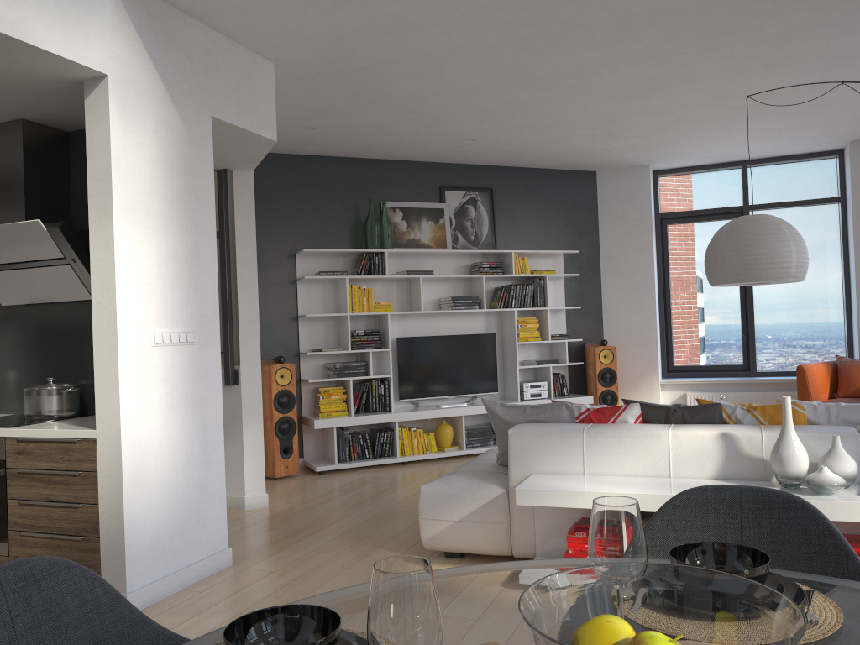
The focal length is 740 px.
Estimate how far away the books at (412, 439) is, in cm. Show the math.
Opposite edges: (411, 427), (413, 455)
Real span ≈ 27.4 cm
Apparent span = √((413 − 411)² + (455 − 427)²) = 28 px
Distance from the camera = focal length × real span / apparent span = 740 × 27.4 / 28 = 724.1 cm
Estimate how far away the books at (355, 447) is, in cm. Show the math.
Opposite edges: (353, 432), (358, 460)
Real span ≈ 27.0 cm
Apparent span = √((358 − 353)² + (460 − 432)²) = 28 px
Distance from the camera = focal length × real span / apparent span = 740 × 27.0 / 28 = 713.6 cm
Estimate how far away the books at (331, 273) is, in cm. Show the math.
Opposite edges: (315, 273), (347, 273)
Real span ≈ 30.8 cm
Apparent span = 347 − 315 = 32 px
Distance from the camera = focal length × real span / apparent span = 740 × 30.8 / 32 = 712.2 cm
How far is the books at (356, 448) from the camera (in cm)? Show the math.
Opposite edges: (354, 431), (358, 460)
Real span ≈ 26.9 cm
Apparent span = √((358 − 354)² + (460 − 431)²) = 29 px
Distance from the camera = focal length × real span / apparent span = 740 × 26.9 / 29 = 686.4 cm
